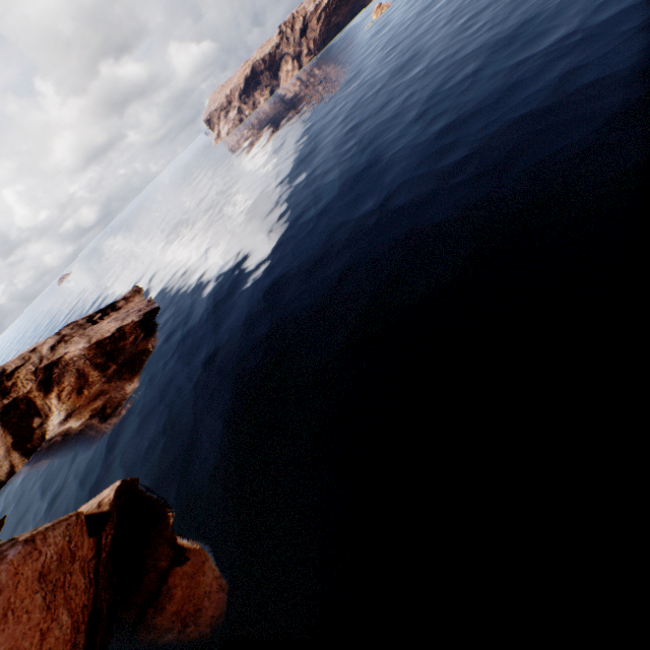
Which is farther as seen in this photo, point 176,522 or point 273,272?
point 273,272

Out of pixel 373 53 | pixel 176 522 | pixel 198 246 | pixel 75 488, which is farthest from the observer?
pixel 373 53

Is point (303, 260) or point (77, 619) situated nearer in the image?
point (77, 619)

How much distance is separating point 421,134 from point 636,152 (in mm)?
18547

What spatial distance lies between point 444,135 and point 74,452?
47024 millimetres

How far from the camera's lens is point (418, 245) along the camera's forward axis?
819 inches

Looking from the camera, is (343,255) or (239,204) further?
(239,204)

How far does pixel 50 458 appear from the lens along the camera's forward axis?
36.9 m

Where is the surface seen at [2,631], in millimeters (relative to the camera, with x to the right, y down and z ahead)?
(-12914, 12263, 13016)

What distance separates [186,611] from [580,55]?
41.0 meters

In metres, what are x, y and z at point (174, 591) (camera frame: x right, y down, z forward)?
(-7.43, 13.12, 16.00)

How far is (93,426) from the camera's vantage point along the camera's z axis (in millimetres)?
35094

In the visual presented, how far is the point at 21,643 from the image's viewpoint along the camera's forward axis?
43.9ft

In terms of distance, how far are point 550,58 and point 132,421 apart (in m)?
46.1

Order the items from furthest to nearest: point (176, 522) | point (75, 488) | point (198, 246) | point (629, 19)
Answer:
1. point (198, 246)
2. point (75, 488)
3. point (629, 19)
4. point (176, 522)

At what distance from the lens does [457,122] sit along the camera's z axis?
27562mm

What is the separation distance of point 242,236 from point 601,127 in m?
37.6

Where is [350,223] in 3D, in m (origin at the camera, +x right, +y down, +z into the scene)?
(2.23, -8.70, 27.98)

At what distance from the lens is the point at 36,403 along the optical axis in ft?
135

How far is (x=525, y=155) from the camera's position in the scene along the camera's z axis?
65.3ft

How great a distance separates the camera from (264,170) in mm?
60938

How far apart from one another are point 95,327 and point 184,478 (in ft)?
119

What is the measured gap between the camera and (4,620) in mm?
13156
